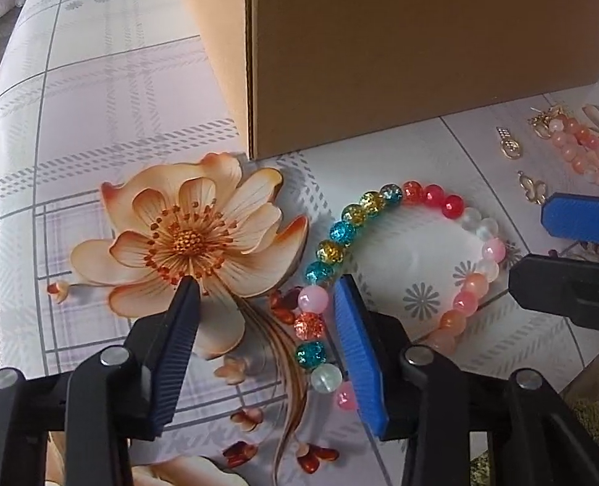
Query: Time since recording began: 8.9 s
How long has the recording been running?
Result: It has been running for 8.9 seconds.
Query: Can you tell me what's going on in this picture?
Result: A robot gripper is held over a flower-patterned surface where a colourful beaded bracelet lies near a cardboard box, with more beads and small gold-coloured pieces off to the right.
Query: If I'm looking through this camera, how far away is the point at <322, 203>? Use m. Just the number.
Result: 0.153
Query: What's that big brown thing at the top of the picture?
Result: It's a cardboard box.
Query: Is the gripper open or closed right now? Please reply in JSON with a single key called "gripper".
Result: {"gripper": "open"}
